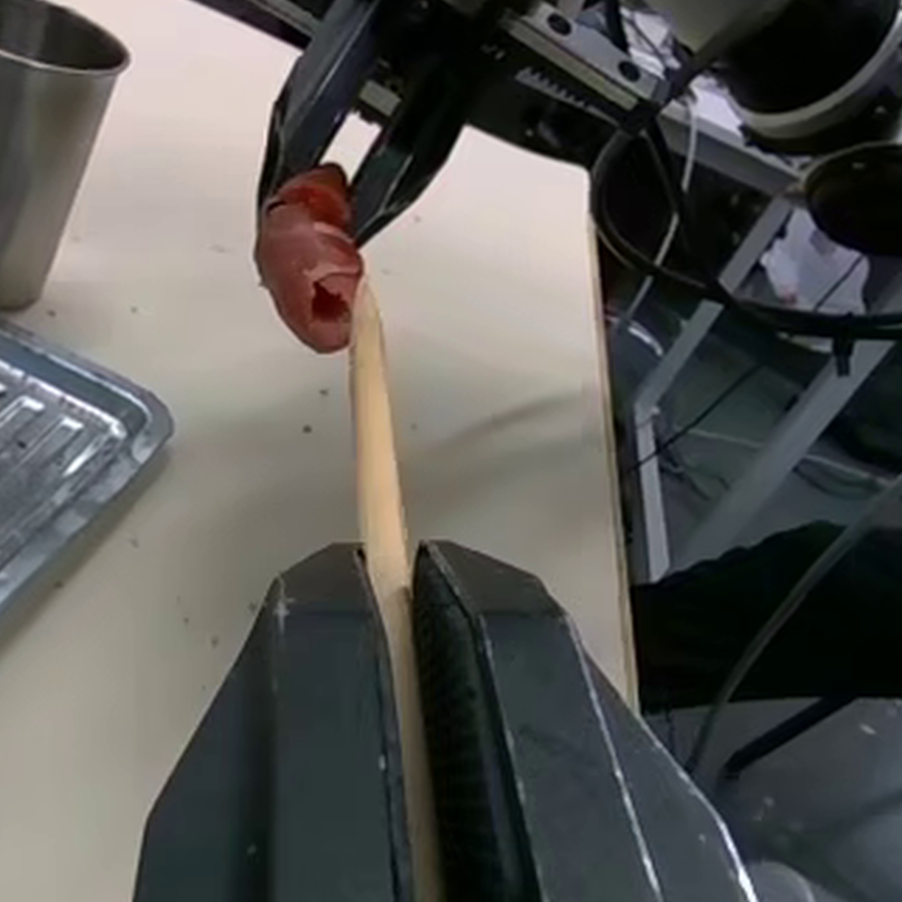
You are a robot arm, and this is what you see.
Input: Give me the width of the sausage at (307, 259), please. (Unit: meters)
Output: About 0.019 meters.
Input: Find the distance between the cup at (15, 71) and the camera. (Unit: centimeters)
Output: About 30.8 centimeters.
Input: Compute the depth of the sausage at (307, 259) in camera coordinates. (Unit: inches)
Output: About 7.7 inches.
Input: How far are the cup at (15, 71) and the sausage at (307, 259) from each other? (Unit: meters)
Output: About 0.158 meters.
